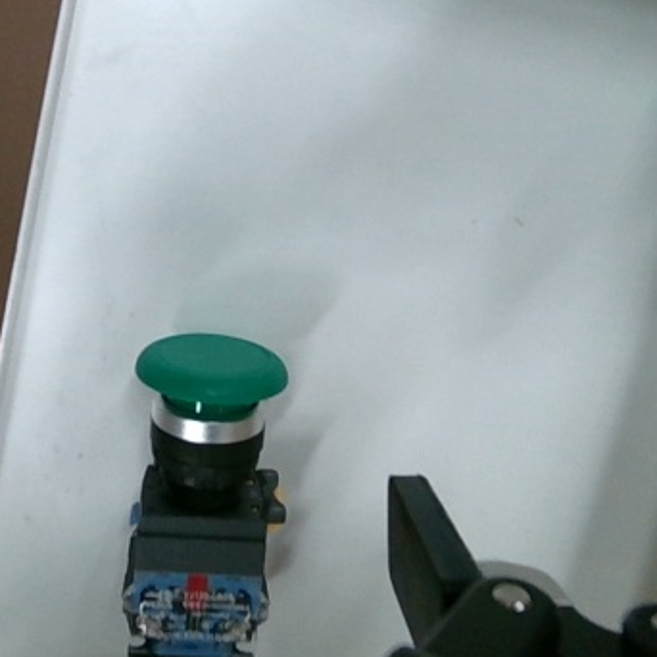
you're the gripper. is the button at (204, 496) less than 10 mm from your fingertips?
nope

